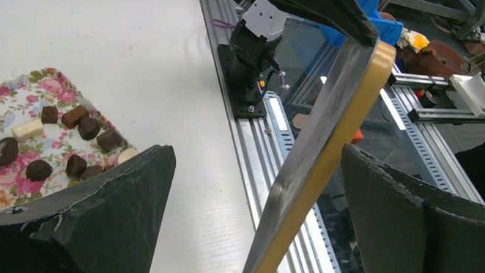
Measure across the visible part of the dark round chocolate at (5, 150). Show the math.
True span ≈ 3.3 cm
Edge pixels: (2, 139), (10, 162)
Span in pixels = √((10 - 2)² + (162 - 139)²) = 24 px
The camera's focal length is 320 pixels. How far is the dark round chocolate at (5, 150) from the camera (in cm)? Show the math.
Distance = focal length · true span / span in pixels = 320 · 3.3 / 24 = 44.0 cm
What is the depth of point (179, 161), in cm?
51.3
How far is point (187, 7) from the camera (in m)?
0.761
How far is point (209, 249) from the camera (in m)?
0.449
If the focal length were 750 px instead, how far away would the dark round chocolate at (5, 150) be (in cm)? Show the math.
Distance = focal length · true span / span in pixels = 750 · 3.3 / 24 = 103.1 cm
